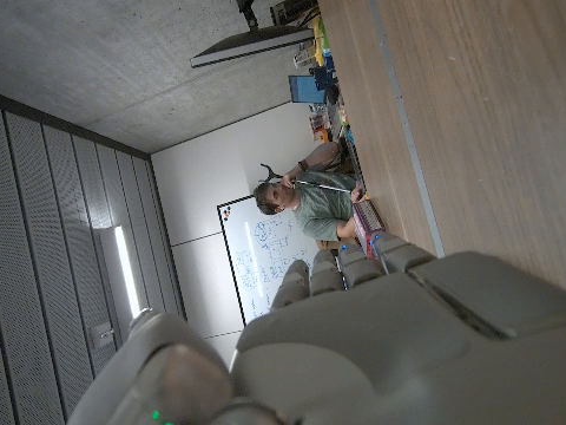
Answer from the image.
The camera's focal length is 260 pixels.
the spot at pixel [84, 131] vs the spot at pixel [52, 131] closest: the spot at pixel [52, 131]
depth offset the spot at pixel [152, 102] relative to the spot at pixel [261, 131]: -0.9 m
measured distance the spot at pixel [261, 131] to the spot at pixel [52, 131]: 1.8 m
